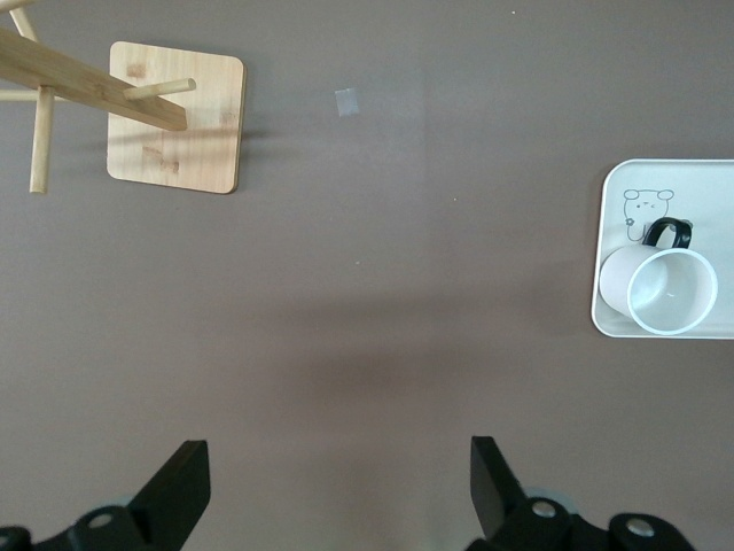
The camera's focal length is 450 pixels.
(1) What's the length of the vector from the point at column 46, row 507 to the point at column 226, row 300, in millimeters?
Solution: That's roughly 427 mm.
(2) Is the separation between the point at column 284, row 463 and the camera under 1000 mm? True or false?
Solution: True.
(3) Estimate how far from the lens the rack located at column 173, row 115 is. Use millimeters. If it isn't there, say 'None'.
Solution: The depth is 509 mm.
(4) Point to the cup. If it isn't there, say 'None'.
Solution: column 660, row 293
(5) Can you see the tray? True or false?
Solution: True.
